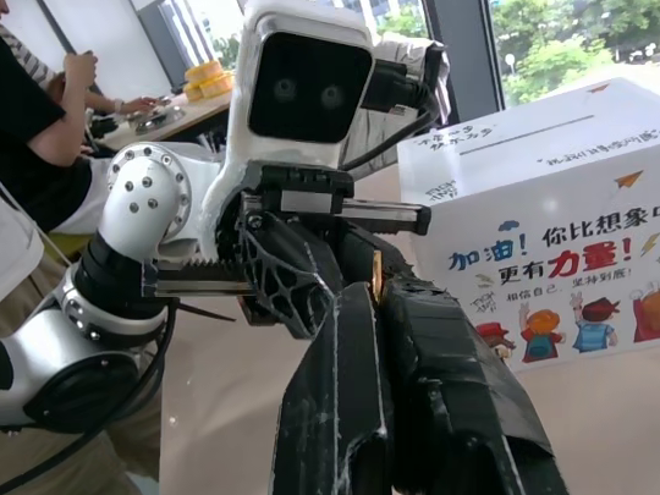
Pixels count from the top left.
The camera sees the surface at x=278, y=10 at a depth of 15.4 cm.
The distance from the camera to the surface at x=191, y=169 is 26.4 cm.
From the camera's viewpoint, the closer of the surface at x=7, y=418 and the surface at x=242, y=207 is the surface at x=242, y=207.
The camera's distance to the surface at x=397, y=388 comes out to 6.7 cm.
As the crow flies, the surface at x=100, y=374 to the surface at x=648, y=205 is 33.3 cm.
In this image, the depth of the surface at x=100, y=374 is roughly 29.3 cm.
